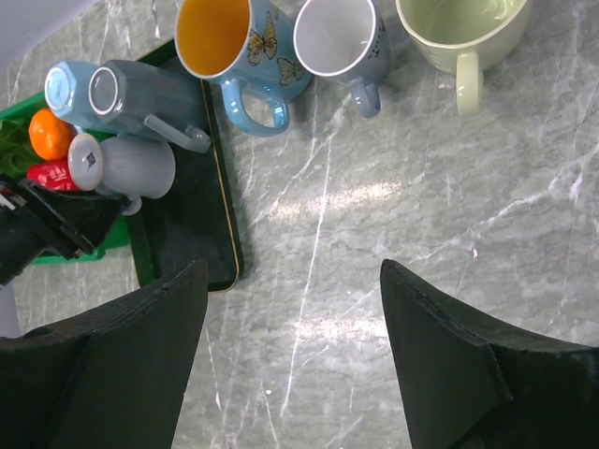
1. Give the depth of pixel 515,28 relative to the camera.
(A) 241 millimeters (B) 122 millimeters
A
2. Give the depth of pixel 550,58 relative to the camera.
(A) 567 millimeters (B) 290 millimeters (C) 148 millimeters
B
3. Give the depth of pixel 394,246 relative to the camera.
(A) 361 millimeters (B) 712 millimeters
A
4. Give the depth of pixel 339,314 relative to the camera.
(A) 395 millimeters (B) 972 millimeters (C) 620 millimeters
A
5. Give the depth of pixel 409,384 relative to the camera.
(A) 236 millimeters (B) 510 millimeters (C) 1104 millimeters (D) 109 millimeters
D
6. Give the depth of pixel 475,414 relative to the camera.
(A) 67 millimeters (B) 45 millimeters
A
